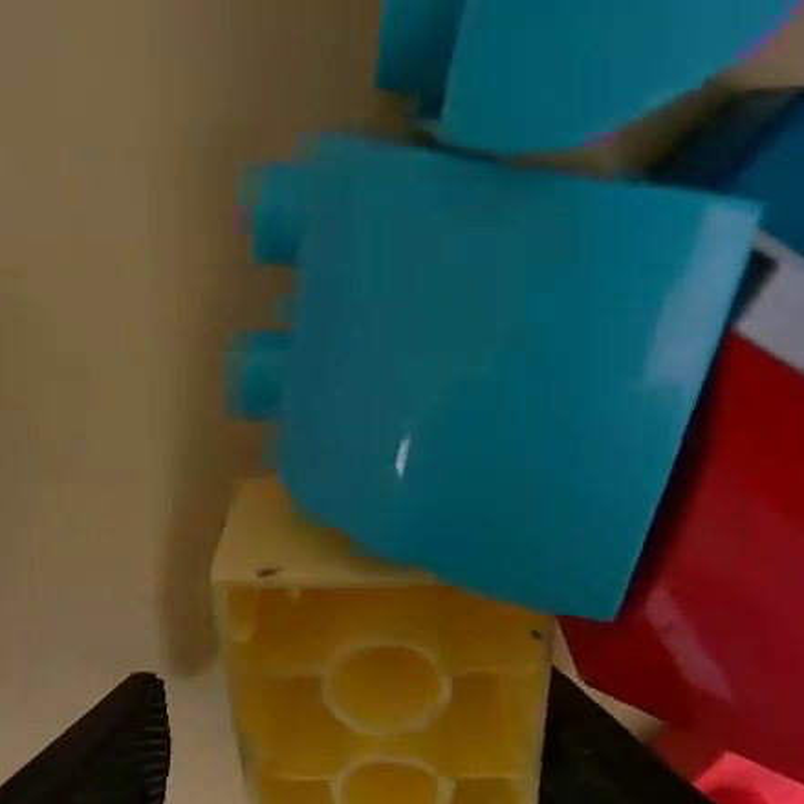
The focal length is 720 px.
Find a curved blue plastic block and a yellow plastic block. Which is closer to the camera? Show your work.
Curved blue plastic block: at (510, 74), depth ≈ 4.5 cm
Yellow plastic block: at (391, 687), depth ≈ 7.4 cm
Compare the depths: 4.5 < 7.4
Closer to the camera: curved blue plastic block
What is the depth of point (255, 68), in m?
0.073
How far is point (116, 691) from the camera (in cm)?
8.3
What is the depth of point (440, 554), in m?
0.060
